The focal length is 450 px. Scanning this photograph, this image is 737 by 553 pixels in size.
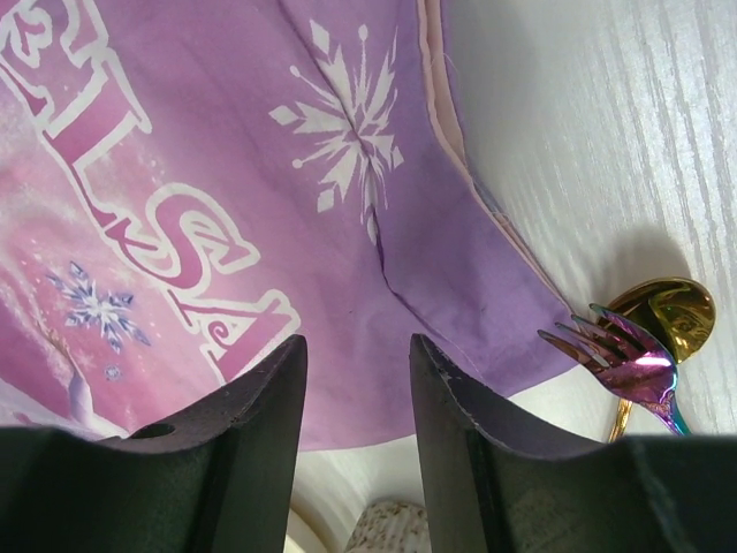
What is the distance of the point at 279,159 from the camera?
0.601ft

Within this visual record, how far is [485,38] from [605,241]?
7.9 centimetres

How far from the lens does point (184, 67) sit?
0.178m

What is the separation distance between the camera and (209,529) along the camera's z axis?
0.061m

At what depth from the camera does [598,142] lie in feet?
0.471

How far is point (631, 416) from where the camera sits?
0.607ft

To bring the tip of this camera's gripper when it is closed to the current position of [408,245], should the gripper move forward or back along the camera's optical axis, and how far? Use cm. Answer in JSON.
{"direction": "forward", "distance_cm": 3.5}

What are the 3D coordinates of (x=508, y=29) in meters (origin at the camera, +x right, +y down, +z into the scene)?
(0.043, -0.077, 0.138)

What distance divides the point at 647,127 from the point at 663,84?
0.040 ft

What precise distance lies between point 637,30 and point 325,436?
0.224 metres

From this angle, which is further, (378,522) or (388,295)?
(378,522)

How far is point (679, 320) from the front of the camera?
0.153 m

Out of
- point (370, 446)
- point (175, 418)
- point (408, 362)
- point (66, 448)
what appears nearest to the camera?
point (66, 448)

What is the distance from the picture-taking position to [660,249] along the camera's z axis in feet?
0.499

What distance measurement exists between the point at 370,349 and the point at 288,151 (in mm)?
95

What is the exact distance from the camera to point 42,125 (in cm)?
21.6

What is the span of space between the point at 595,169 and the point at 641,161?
13 millimetres

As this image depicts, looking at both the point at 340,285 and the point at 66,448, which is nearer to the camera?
the point at 66,448

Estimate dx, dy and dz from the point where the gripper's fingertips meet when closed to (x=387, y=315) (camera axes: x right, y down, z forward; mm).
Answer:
(12, -5, 53)

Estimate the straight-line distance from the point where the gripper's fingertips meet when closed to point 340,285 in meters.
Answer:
0.057

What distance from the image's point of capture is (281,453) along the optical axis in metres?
0.103

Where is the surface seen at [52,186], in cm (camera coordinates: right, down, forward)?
(-16.4, -4.9, 23.2)

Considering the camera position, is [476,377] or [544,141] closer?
[544,141]

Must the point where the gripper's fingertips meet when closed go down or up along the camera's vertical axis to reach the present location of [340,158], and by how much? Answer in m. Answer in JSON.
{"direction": "up", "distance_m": 0.068}

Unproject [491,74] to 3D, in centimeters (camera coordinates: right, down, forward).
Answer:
(4.0, -6.7, 14.5)

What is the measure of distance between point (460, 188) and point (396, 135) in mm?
30

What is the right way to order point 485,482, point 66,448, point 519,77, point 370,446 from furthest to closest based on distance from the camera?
point 370,446
point 519,77
point 485,482
point 66,448
